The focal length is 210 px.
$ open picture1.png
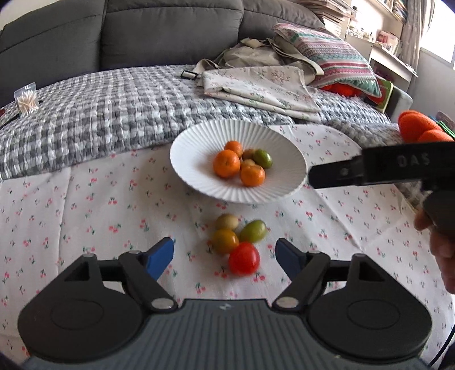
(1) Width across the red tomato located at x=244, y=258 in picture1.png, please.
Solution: 0.035 m
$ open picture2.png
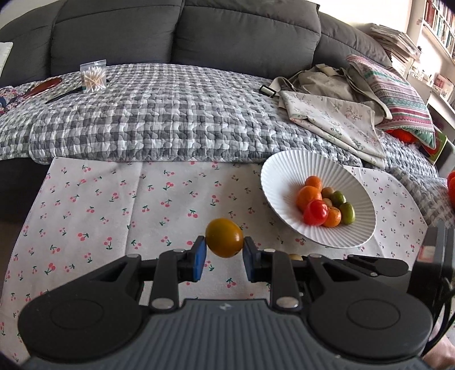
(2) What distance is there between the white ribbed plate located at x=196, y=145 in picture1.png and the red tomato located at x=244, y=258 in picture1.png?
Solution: 0.216 m
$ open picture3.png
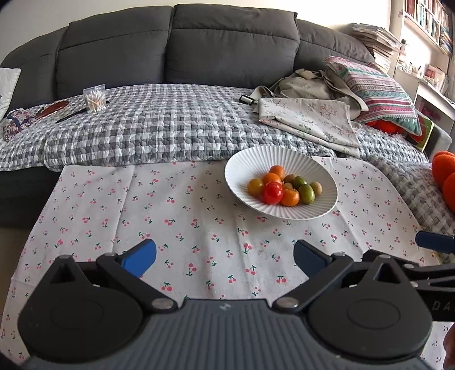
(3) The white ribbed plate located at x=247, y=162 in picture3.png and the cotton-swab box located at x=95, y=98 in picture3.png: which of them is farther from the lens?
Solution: The cotton-swab box
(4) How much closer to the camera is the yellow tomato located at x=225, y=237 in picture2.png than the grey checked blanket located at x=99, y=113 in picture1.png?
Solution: 0.202 m
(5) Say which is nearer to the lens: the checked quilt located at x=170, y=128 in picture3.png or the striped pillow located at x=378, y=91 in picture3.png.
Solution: The checked quilt
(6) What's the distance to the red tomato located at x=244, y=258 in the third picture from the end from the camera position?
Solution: 0.217 m
